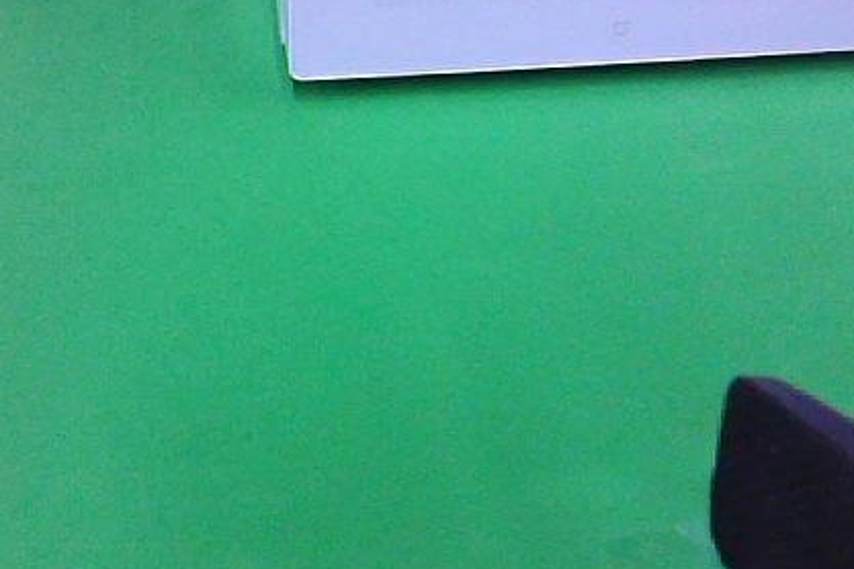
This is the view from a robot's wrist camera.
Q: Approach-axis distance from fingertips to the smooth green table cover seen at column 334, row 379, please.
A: I'd say 27.0 centimeters.
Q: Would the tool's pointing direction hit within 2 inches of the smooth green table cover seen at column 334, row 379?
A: No.
